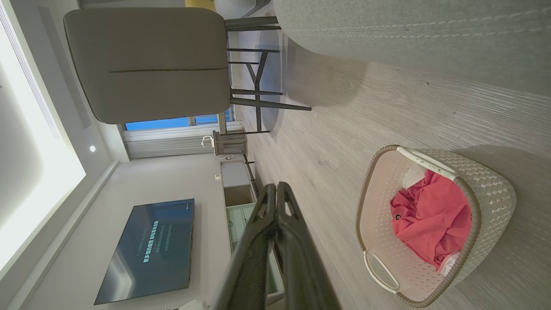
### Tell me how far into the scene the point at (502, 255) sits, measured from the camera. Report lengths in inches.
Its depth is about 14.3 in.

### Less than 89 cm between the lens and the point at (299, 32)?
yes

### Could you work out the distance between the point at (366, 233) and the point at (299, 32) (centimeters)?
That's roughly 48.9 cm.

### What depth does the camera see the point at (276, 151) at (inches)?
I'd say 74.3 in.

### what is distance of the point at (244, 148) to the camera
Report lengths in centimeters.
Close to 375.7 cm.

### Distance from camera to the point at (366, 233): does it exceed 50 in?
no

